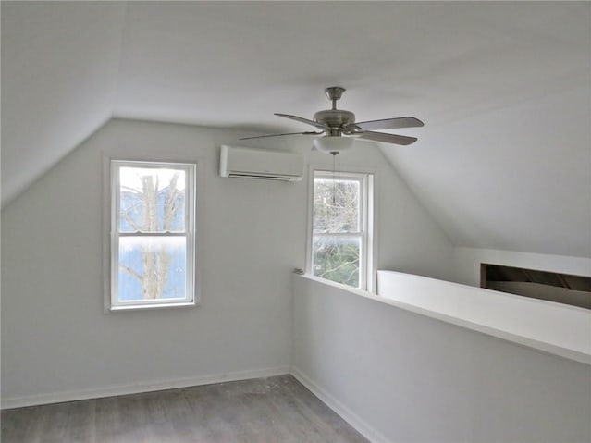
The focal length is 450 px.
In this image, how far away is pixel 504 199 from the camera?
13.5 ft

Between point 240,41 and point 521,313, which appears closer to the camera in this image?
point 240,41

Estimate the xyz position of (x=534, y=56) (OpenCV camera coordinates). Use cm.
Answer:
(127, -88, 239)

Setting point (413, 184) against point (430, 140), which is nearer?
point (430, 140)

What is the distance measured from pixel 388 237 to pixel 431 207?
0.61 meters

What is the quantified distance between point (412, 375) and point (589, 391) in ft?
3.64

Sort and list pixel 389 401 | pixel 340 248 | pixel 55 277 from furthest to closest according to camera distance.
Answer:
pixel 340 248, pixel 55 277, pixel 389 401

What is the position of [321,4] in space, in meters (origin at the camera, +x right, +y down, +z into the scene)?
(0.10, -0.88, 1.82)

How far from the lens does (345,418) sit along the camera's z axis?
3.42m

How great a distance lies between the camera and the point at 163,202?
4.15 meters

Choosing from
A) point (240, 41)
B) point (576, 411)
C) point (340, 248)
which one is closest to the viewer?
point (576, 411)

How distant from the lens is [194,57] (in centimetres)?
245

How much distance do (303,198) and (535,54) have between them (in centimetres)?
261

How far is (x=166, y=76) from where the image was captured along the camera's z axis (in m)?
2.77

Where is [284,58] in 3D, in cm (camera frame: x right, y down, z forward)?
(-6, -89, 246)

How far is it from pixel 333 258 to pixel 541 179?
213cm

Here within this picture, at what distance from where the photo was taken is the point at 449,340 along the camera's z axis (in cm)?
246

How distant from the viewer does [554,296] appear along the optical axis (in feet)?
15.3

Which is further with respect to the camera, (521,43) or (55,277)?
(55,277)

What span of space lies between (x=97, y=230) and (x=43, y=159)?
0.97 metres

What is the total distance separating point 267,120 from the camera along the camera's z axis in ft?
13.0

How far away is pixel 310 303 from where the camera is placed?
4.16 meters

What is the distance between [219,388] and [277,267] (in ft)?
4.08
